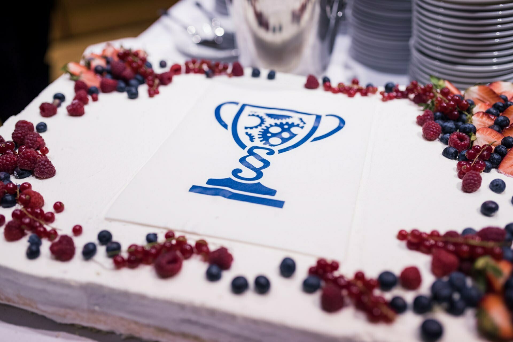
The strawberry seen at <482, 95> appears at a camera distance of 67.0 cm.
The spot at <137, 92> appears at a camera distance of 72.5 cm.
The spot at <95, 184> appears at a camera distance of 60.8 cm.
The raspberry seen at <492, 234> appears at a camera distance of 53.2 cm.
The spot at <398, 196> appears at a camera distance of 59.0 cm.
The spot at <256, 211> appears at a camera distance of 57.4 cm.
